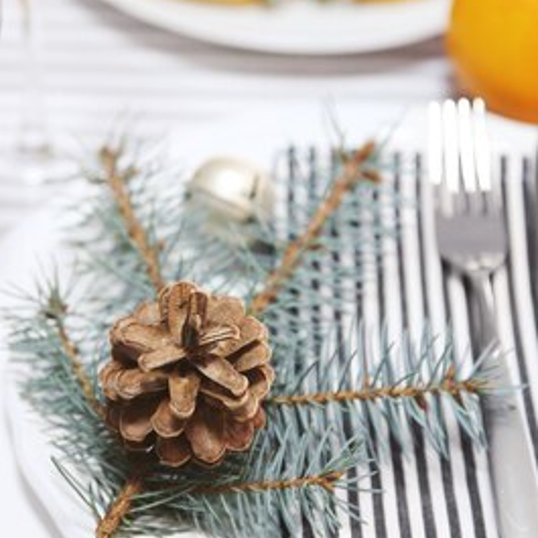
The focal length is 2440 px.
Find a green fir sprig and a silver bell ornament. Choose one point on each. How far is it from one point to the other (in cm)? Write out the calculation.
Green fir sprig: pixel (307, 338), depth ≈ 73.5 cm
Silver bell ornament: pixel (234, 189), depth ≈ 78.3 cm
Gap in the image plane ≈ 4.9 cm
Depth gap = 78.3 - 73.5 = 4.8 cm
Distance = √(gap in the image plane² + depth gap²) = √(4.9² + 4.8²) = 6.9 cm
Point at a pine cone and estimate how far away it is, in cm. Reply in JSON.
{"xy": [187, 376], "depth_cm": 67.0}
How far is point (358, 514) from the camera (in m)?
0.693
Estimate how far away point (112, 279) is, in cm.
77.0
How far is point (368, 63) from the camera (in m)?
0.918
